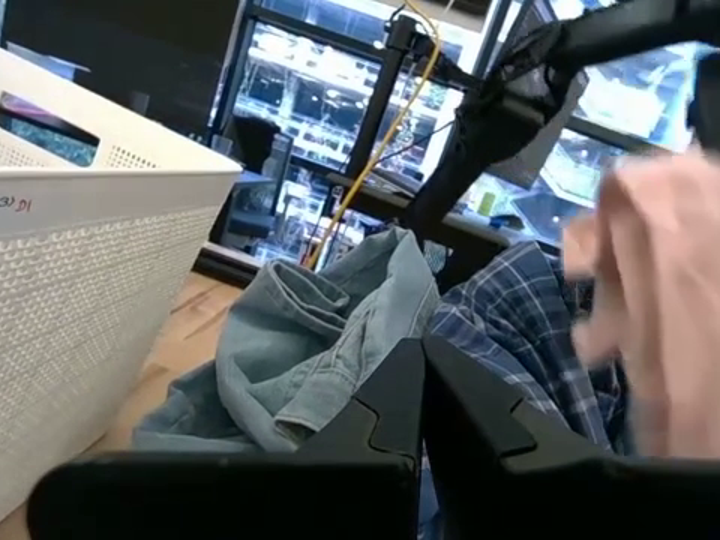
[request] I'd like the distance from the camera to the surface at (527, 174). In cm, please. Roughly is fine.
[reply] ~131 cm.
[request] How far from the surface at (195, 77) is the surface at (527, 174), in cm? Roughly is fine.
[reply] ~234 cm.
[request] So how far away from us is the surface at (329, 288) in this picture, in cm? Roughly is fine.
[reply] ~42 cm.
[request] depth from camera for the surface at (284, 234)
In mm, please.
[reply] ~3289 mm.
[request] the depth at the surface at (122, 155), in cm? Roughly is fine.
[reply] ~34 cm.
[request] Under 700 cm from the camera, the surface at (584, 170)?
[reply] Yes.
